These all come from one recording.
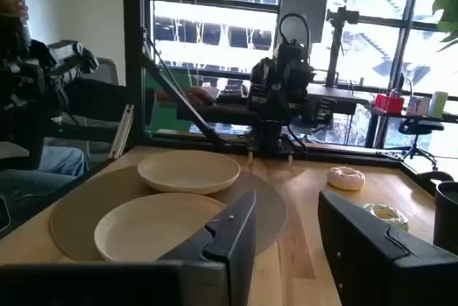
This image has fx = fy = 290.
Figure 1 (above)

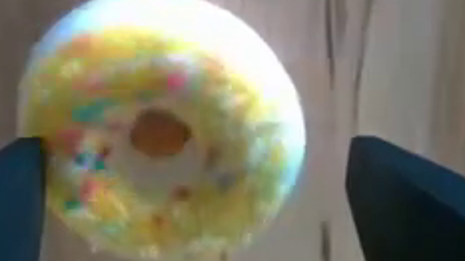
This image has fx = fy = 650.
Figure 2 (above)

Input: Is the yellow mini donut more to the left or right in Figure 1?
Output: Right
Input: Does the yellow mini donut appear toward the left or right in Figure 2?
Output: Left
